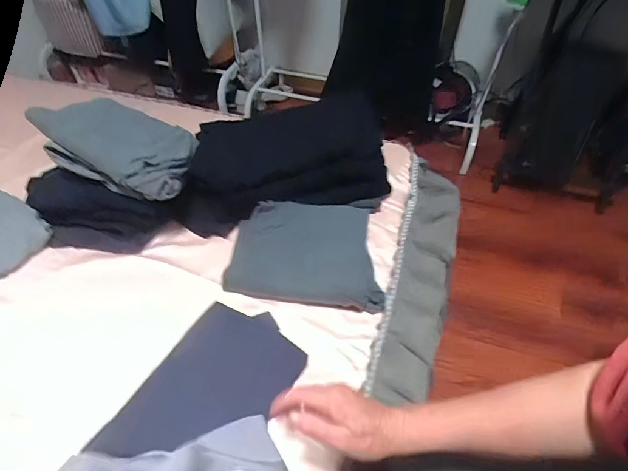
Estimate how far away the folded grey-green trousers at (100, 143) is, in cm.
68.3
